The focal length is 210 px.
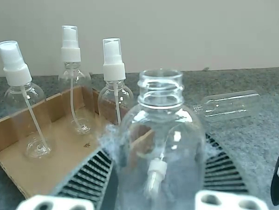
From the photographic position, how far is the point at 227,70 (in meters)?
0.51

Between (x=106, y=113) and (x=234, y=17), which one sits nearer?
(x=106, y=113)

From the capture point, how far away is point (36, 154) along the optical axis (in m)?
0.27

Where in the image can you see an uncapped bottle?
(160,149)

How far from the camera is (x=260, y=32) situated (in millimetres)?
457

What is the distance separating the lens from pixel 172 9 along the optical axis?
406mm

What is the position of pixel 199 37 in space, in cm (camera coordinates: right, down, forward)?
(12.6, -14.2, 44.3)

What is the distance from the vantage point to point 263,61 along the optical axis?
49.6 centimetres

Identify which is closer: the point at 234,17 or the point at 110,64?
the point at 110,64

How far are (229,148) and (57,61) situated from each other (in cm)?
35.7

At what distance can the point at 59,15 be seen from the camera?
15.18 inches

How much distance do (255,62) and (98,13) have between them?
1.206ft

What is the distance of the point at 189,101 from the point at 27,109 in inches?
10.63

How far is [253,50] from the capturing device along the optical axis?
47.7 centimetres

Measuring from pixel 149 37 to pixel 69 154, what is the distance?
0.28 meters

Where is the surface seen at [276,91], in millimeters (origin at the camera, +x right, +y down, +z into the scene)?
(279, -28, 430)

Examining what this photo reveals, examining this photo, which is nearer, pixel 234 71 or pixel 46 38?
pixel 46 38

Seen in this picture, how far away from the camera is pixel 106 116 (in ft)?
0.79
